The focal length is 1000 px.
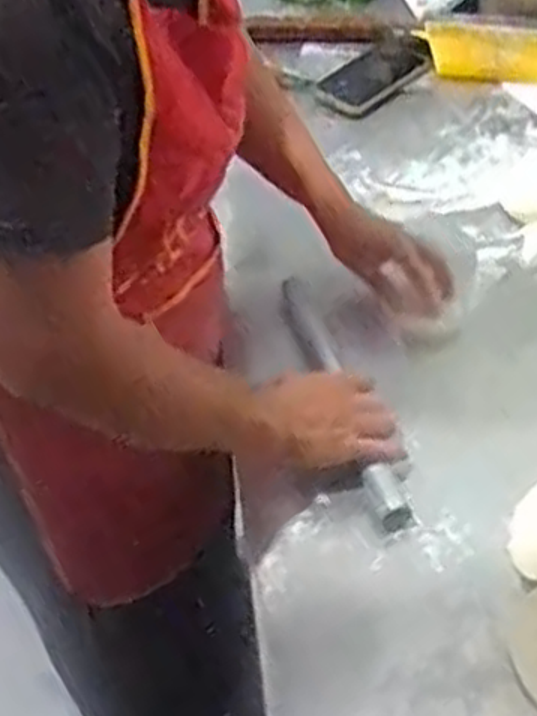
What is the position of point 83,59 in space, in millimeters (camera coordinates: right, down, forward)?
(-115, -186, 624)

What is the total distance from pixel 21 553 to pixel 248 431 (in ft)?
1.447

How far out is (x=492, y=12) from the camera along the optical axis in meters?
1.326

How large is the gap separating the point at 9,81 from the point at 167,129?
14.1 centimetres

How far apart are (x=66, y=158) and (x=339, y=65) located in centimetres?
69.2

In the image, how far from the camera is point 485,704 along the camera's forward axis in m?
0.718

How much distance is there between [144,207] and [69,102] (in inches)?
4.33

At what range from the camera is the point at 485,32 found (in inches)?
51.64

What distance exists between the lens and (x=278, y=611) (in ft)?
2.525

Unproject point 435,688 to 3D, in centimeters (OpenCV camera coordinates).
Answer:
(12.1, 23.8, 72.7)

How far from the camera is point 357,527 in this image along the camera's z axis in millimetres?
827

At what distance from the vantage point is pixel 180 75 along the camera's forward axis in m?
0.702

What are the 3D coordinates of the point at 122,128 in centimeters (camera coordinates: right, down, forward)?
(-9.9, -15.5, 67.8)

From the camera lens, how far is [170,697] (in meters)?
1.359

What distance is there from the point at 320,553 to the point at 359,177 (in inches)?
19.54

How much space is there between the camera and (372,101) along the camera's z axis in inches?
48.86

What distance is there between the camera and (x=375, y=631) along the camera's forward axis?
0.760m

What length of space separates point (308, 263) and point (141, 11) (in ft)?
1.373

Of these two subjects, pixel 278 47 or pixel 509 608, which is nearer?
pixel 509 608
